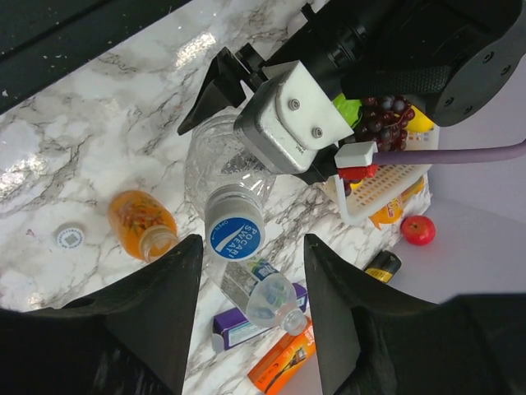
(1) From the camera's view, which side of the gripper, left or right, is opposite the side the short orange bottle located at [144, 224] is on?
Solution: right
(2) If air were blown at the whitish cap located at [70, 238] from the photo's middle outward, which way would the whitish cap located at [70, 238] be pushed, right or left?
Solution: left
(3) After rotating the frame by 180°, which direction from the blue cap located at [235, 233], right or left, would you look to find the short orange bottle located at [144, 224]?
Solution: right
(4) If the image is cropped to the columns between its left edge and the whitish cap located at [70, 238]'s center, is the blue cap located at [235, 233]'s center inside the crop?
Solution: no
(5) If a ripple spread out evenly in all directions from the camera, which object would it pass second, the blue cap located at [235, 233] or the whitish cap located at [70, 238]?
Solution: the whitish cap
